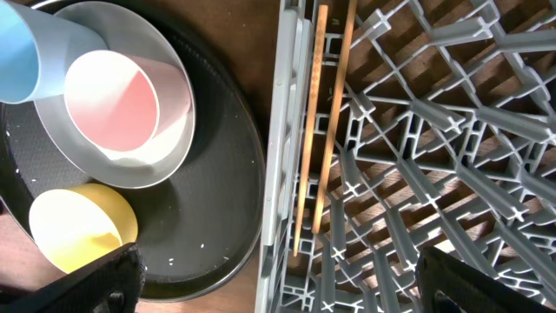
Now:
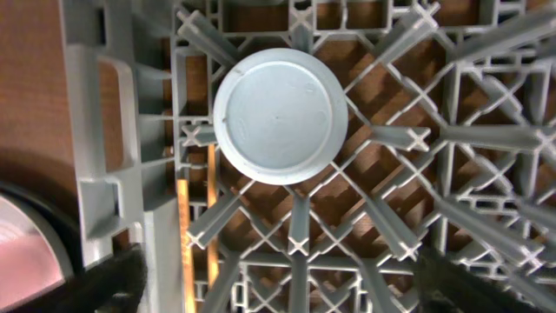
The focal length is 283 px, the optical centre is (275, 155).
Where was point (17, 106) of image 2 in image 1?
out of view
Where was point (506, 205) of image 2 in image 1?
out of view
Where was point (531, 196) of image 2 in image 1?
out of view
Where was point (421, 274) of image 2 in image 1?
on the gripper
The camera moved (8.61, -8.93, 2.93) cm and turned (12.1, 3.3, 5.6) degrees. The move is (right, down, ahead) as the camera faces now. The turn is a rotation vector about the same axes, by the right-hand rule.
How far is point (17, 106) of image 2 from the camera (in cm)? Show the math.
Same point in image 1: out of view, so can't triangulate
Depth by eye ≈ 25.2 cm
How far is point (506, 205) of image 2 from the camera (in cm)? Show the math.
Same point in image 1: out of view, so can't triangulate
Depth by eye ≈ 20.1 cm
